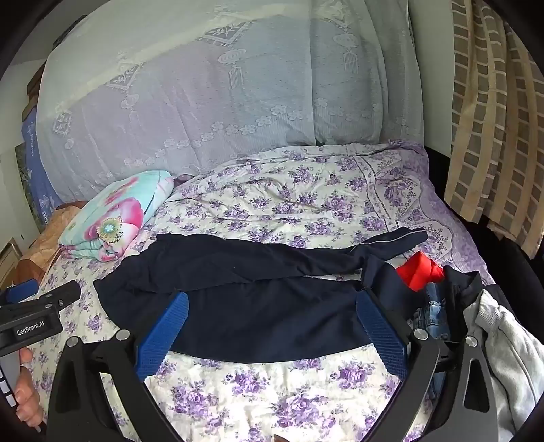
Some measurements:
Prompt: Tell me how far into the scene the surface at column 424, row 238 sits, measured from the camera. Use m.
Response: Depth: 0.391 metres.

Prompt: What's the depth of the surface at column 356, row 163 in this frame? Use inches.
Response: Roughly 24.2 inches.

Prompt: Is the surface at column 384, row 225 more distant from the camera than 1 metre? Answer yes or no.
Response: No

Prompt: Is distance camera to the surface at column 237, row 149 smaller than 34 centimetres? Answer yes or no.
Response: No

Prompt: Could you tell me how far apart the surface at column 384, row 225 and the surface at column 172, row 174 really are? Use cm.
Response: About 81.1 centimetres, straight-line.

